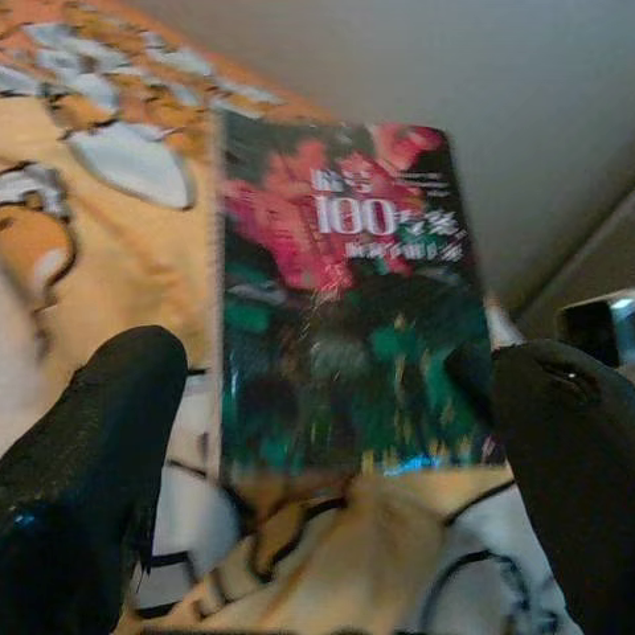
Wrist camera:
Prompt: Would you mind estimating how wide the book is? A rough figure will do.
Response: 0.13 m

